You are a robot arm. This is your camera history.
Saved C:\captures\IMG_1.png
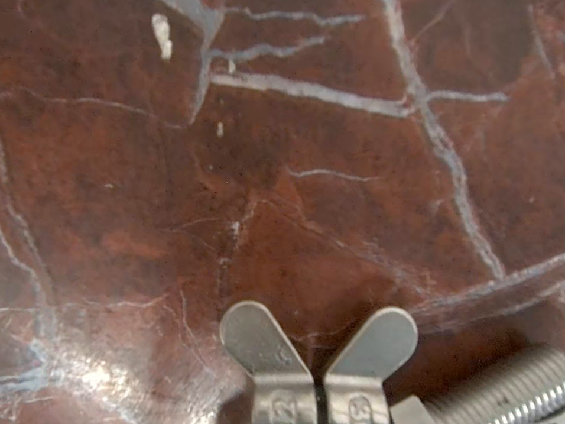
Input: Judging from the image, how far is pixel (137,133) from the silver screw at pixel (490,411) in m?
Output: Around 0.111m, point to point.
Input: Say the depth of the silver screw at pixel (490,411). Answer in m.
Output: Its depth is about 0.105m.
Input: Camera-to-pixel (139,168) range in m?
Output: Somewhere near 0.097m.
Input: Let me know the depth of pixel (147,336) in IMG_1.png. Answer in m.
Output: The camera is 0.103m from pixel (147,336) in IMG_1.png.
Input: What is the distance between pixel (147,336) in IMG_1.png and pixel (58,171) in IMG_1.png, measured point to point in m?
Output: I get 0.046m.
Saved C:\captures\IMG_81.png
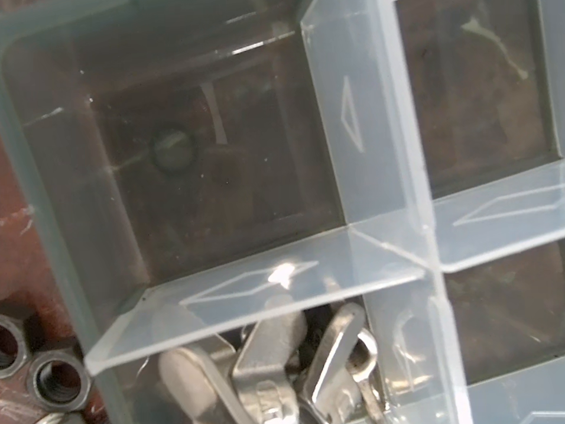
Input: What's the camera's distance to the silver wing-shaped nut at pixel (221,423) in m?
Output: Roughly 0.096m.
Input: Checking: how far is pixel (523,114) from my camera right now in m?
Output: The depth is 0.142m.
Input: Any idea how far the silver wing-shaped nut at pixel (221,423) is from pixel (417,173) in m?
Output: About 0.072m apart.
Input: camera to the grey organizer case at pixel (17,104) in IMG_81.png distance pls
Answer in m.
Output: 0.079m, roughly.
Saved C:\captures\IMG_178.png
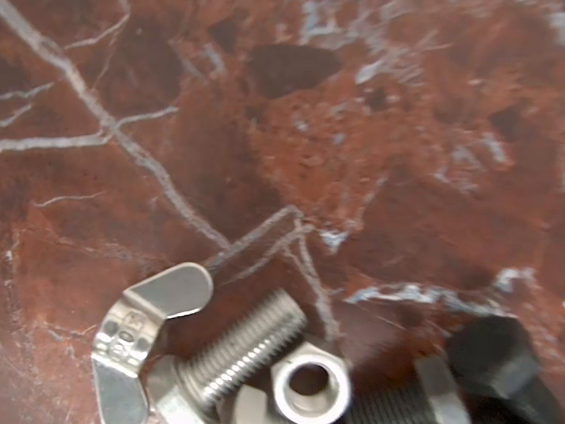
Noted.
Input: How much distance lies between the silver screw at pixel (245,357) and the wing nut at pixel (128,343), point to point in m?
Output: My estimate is 0.037m.
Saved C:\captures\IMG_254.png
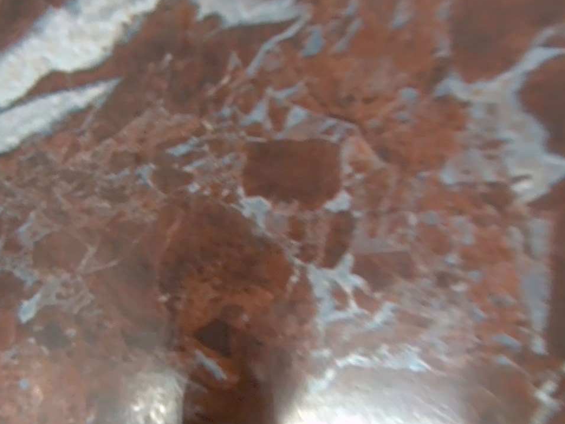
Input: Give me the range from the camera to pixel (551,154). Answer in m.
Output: It's 0.088m away.
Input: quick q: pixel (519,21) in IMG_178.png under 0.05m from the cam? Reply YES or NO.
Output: NO
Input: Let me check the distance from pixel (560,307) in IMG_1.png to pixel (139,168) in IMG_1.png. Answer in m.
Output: Approximately 0.121m.
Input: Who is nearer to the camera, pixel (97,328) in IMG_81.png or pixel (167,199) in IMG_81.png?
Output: It's pixel (97,328) in IMG_81.png.
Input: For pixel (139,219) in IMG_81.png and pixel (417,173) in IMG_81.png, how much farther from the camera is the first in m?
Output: 0.047m behind.
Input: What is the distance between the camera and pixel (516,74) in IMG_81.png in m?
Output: The camera is 0.141m from pixel (516,74) in IMG_81.png.
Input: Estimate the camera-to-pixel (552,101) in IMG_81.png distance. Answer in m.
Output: The camera is 0.142m from pixel (552,101) in IMG_81.png.
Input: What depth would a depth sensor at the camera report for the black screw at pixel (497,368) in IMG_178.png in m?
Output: Maybe 0.114m.
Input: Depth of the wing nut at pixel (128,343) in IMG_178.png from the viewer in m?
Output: 0.117m from the camera.
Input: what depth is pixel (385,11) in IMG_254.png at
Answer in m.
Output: 0.080m or so.
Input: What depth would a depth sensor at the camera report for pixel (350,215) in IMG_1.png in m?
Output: About 0.107m.
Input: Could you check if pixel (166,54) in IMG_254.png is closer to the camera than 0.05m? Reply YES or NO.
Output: NO
